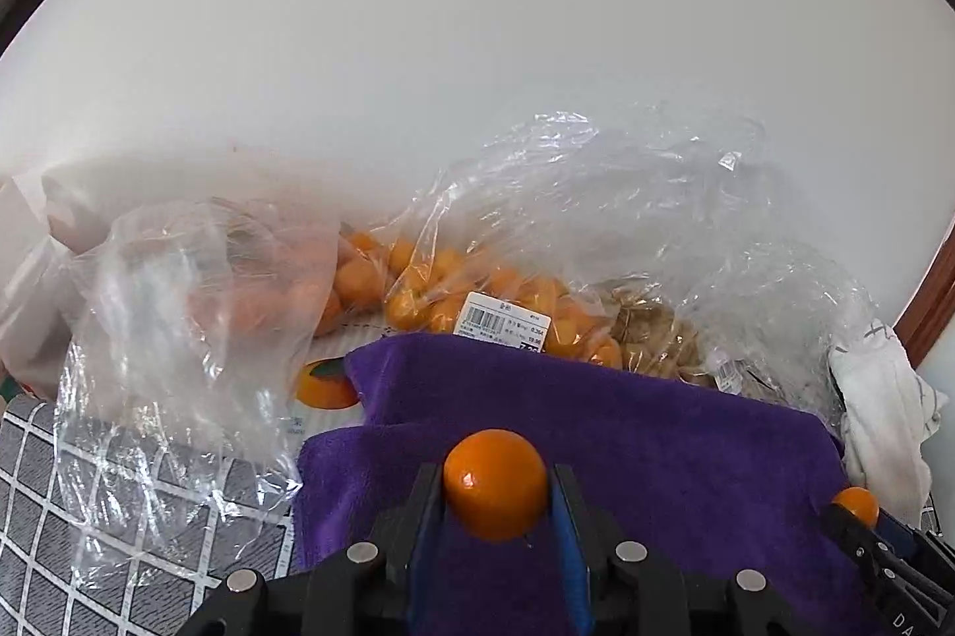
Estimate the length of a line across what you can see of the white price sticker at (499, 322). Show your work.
Real span ~ 5.9 cm
Opposite edges: (459, 311), (546, 336)
Span in the image = sqrt((546 - 459)**2 + (336 - 311)**2) = 91 px
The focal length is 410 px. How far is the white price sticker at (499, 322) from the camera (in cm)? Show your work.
Distance from the camera = focal length * real span / span in the image = 410 * 5.9 / 91 = 26.6 cm
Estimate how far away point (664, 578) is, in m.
0.062
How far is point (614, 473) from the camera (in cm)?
22.4
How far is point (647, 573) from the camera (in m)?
0.064
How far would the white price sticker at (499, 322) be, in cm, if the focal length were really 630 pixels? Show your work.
Distance from the camera = focal length * real span / span in the image = 630 * 5.9 / 91 = 40.8 cm
